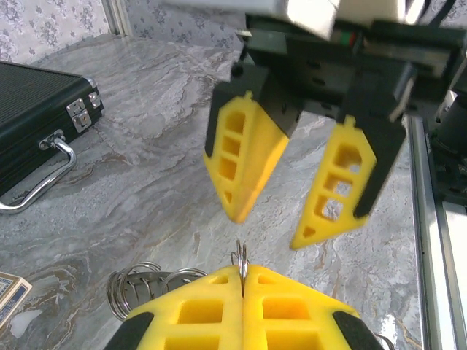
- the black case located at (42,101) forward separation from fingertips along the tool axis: 0.28 m
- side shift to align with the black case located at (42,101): 0.24 m to the left
